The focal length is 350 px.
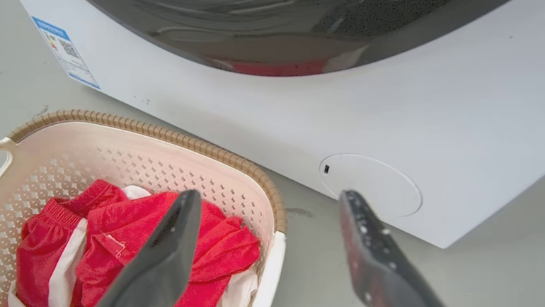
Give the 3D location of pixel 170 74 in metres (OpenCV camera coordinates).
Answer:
(-0.122, -0.093, 0.419)

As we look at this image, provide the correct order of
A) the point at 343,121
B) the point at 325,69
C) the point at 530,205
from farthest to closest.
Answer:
the point at 530,205, the point at 343,121, the point at 325,69

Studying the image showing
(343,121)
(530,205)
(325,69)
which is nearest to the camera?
(325,69)

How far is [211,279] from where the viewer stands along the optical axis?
35.8 centimetres

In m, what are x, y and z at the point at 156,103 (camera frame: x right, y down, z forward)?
(-0.164, -0.069, 0.491)

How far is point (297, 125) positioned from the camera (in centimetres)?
38.9

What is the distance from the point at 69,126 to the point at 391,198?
385 mm

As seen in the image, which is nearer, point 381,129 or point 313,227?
point 381,129

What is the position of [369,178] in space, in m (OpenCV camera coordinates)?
(0.112, 0.029, 0.405)

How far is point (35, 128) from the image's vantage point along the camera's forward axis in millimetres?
382

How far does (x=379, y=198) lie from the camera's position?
0.43 m

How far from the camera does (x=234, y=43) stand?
0.890ft

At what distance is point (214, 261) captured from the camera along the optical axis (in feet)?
1.18

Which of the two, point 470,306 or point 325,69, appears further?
point 470,306

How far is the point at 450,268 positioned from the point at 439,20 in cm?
35.8

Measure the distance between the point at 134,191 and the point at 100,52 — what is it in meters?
0.19

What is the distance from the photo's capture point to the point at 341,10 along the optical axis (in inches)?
8.19

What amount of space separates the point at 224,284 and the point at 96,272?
13.5 cm

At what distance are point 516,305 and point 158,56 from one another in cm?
52.3

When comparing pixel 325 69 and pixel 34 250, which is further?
pixel 34 250

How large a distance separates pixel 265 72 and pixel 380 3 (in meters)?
0.12

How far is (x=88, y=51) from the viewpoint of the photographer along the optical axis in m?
0.47

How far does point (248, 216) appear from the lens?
1.234 ft
